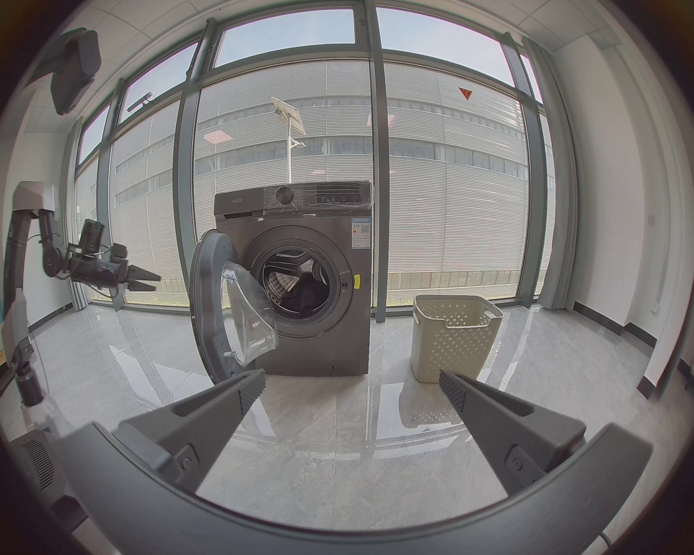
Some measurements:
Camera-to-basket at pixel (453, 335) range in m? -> roughly 0.653 metres
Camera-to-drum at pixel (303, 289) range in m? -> roughly 0.779 metres
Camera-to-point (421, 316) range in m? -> roughly 0.698 metres
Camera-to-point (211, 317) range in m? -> roughly 0.291 metres
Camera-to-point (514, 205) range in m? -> roughly 1.188 metres
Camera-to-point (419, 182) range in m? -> roughly 1.138 metres
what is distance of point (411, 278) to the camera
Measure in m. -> roughly 1.338 metres
